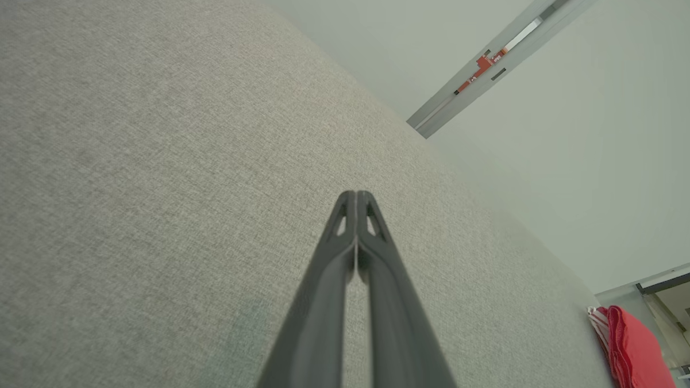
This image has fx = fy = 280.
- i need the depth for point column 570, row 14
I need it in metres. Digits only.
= 0.520
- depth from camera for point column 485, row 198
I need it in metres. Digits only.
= 0.445
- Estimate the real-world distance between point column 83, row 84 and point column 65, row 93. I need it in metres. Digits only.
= 0.012
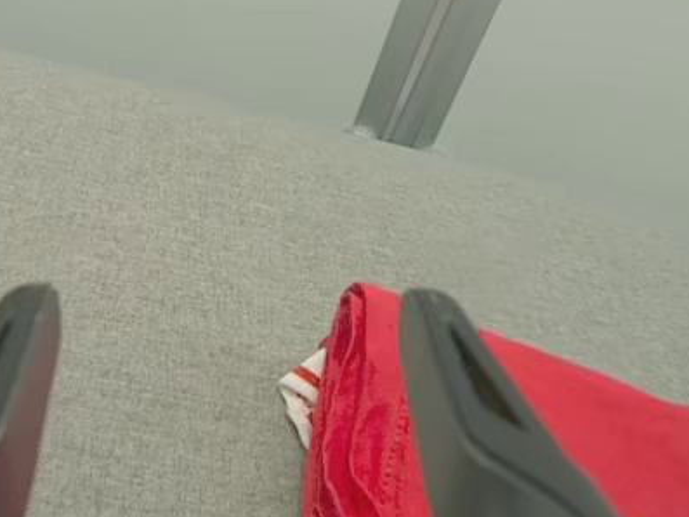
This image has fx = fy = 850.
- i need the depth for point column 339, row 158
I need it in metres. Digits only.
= 0.430
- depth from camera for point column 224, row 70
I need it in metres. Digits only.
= 0.741
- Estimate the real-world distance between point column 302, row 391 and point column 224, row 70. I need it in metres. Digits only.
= 0.531
